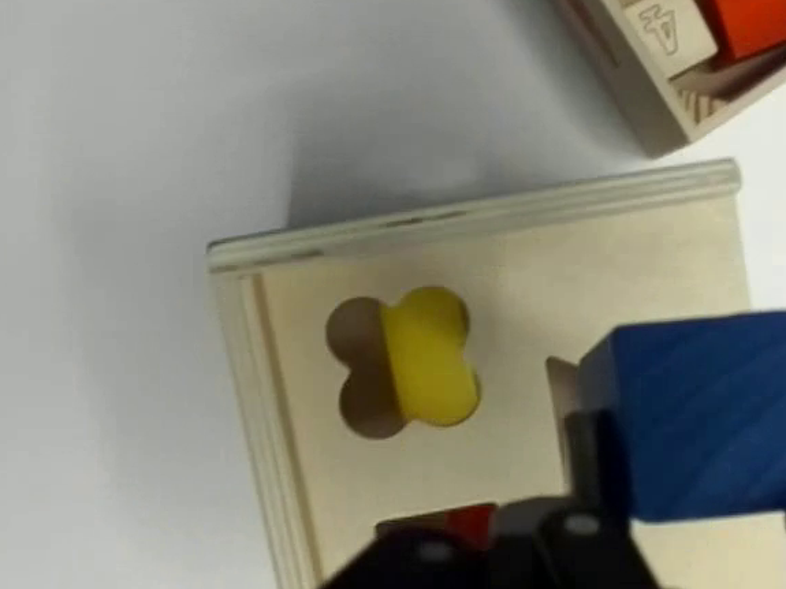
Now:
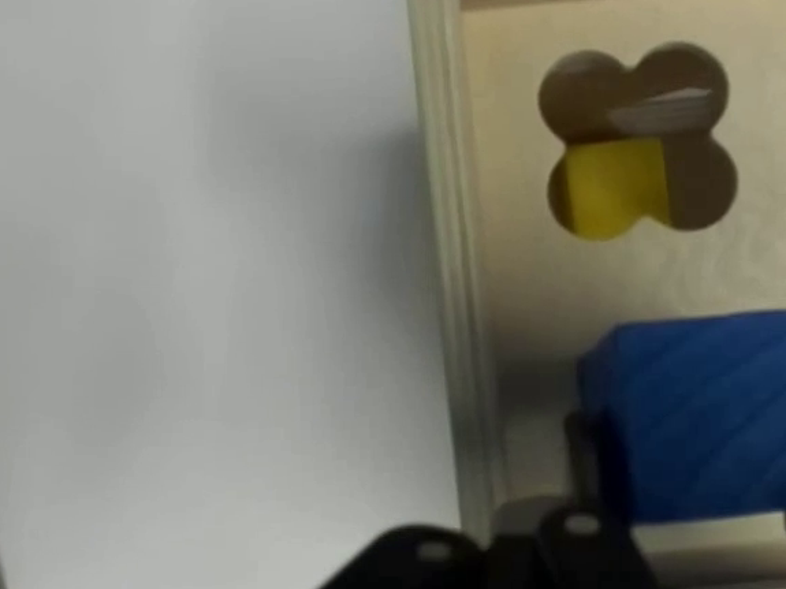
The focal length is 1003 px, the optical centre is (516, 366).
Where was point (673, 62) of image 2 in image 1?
[427, 299]
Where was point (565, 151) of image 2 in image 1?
[349, 373]
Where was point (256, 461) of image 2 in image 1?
[146, 530]
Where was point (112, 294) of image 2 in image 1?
[3, 402]
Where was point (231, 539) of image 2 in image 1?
out of view
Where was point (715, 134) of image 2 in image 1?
[463, 351]
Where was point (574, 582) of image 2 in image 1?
on the gripper
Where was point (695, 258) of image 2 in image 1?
[453, 448]
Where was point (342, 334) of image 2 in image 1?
[208, 419]
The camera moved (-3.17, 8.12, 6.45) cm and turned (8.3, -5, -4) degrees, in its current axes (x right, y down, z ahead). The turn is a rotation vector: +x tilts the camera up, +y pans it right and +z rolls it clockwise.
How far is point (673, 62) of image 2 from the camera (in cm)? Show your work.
Same point in image 1: (427, 299)
Lens distortion: small
Without the rotation = (427, 299) rotated by (-8.3, 5, 4) degrees = (515, 442)
Parallax in y = 442 - 62 = 380 px
Pixels from centre = 442 - 366 = 76 px
Depth = (focal length * move down - pixels from centre * move ahead) / parallax = (1003 * 8.12 - 76 * 6.45) / 380 = (8144.36 - 490.2) / 380 = 7654.16 / 380 = 20.1 cm
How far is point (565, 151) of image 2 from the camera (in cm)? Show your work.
Same point in image 1: (349, 373)
Lens distortion: small
Without the rotation = (349, 373) rotated by (-8.3, 5, 4) degrees = (431, 510)
Parallax in y = 510 - 151 = 359 px
Pixels from centre = 510 - 366 = 144 px
Depth = (focal length * move down - pixels from centre * move ahead) / parallax = (1003 * 8.12 - 144 * 6.45) / 359 = (8144.36 - 928.8) / 359 = 7215.56 / 359 = 20.1 cm
